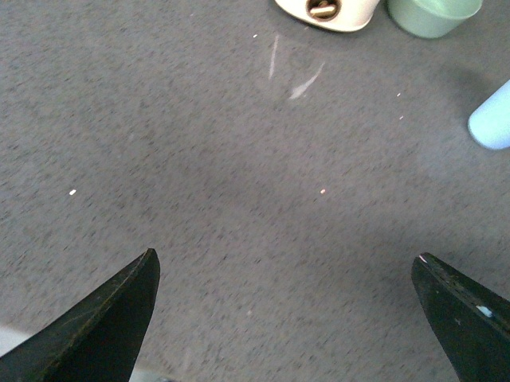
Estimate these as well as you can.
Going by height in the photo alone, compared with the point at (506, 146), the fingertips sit lower.
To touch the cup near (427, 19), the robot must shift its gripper 20.8 centimetres right, 6.3 centimetres up and 37.4 centimetres forward.
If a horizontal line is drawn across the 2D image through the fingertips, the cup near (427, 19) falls above it.
